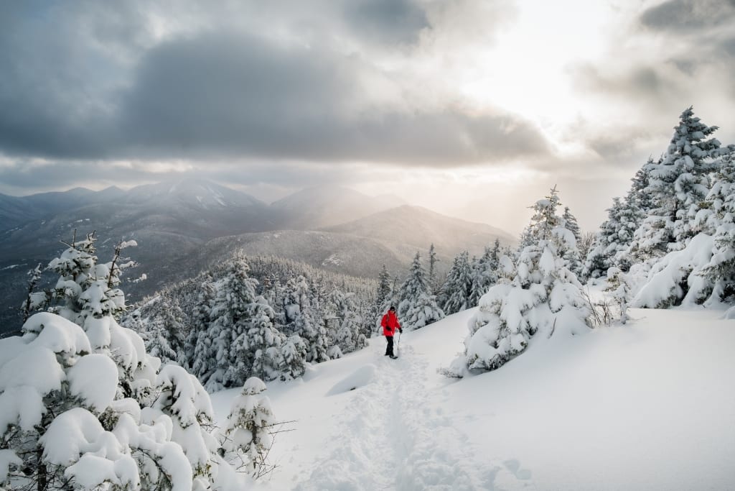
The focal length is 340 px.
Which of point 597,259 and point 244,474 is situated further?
point 597,259

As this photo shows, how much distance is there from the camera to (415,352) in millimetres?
16859

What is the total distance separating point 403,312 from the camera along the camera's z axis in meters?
38.3

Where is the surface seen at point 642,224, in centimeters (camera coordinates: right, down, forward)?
(1433, -108, 1755)

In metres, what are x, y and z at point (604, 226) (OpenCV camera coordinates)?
(21.88, -1.73, 31.19)

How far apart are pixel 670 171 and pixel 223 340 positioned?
28.0 metres

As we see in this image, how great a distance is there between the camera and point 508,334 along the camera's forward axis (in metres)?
9.95

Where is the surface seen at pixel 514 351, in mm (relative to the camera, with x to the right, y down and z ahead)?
(4245, 3072, 9750)

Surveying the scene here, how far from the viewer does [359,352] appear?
23.0 m

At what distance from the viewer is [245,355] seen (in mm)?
23234

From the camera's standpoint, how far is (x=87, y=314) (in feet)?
16.7

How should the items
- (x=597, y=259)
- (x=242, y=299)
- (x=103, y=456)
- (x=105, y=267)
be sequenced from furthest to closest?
1. (x=597, y=259)
2. (x=242, y=299)
3. (x=105, y=267)
4. (x=103, y=456)

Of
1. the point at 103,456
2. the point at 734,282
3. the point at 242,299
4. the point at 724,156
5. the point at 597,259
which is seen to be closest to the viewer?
the point at 103,456

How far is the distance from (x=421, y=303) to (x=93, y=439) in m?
33.9

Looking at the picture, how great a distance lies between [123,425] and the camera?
360 cm

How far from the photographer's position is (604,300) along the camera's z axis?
9.95 m

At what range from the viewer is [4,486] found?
9.87ft

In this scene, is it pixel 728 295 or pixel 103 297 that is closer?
pixel 103 297

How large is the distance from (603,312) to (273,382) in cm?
1919

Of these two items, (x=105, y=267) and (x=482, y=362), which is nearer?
(x=105, y=267)

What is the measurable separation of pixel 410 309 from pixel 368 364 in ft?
74.1

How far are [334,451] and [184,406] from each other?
420 centimetres

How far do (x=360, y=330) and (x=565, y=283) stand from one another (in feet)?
123
